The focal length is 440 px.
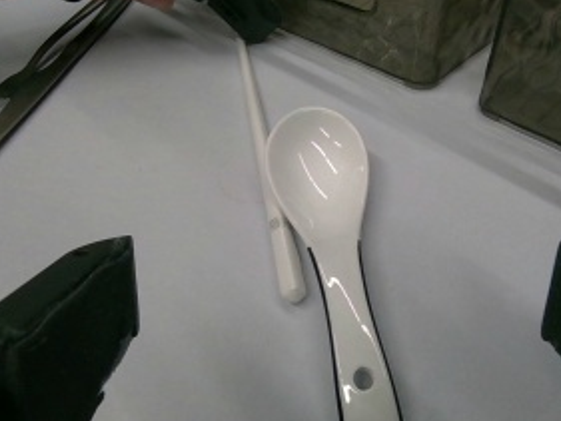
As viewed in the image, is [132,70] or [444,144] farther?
[132,70]

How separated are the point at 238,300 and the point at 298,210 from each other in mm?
44

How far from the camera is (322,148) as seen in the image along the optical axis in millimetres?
186

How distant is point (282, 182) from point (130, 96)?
130 mm

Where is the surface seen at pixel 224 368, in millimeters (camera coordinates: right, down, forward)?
(-18, 52, 143)

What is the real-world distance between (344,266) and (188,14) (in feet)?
0.81

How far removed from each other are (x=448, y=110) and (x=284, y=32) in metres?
0.13

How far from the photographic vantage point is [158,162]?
21.6 cm

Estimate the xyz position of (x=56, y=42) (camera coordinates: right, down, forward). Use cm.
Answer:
(-15.8, -11.9, 31.4)

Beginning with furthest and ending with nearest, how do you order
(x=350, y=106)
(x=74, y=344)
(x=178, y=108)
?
(x=178, y=108), (x=350, y=106), (x=74, y=344)

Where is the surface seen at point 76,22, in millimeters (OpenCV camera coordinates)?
(-150, -139, 327)

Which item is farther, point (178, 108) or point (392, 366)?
point (178, 108)

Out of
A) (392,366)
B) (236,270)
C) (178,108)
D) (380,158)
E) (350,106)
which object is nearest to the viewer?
(392,366)

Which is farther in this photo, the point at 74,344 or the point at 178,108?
the point at 178,108

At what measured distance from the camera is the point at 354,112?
0.720ft

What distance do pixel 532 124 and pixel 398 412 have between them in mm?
141

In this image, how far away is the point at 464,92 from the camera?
21.7cm

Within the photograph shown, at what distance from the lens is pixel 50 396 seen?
0.202 ft

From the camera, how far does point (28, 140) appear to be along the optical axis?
9.66 inches

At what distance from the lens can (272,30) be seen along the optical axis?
0.27 m

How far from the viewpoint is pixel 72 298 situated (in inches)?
2.61

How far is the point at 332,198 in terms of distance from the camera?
18.1 cm

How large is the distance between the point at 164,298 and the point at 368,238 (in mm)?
81
